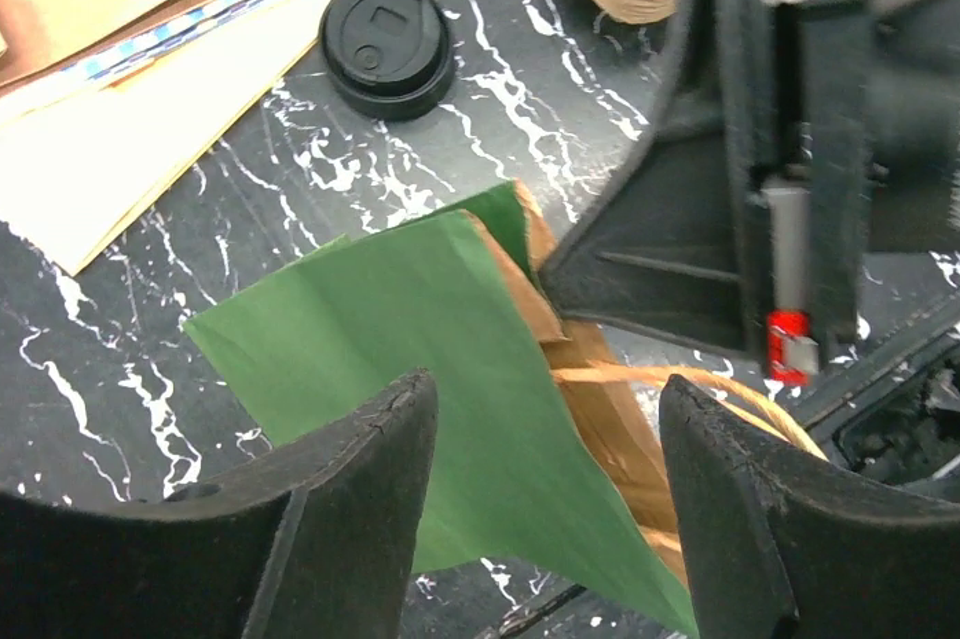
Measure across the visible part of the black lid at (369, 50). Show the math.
Physical size: about 8.2 cm
Opposite edges: (322, 50), (451, 50)
Apparent size = 451 - 322 = 129 px
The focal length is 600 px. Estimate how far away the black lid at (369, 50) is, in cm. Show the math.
Distance from the camera = focal length * physical size / apparent size = 600 * 8.2 / 129 = 38.1 cm
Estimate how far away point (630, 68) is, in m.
0.438
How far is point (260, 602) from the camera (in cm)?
6.1
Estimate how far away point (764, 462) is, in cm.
8.8
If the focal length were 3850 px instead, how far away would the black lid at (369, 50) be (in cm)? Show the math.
Distance from the camera = focal length * physical size / apparent size = 3850 * 8.2 / 129 = 244.7 cm
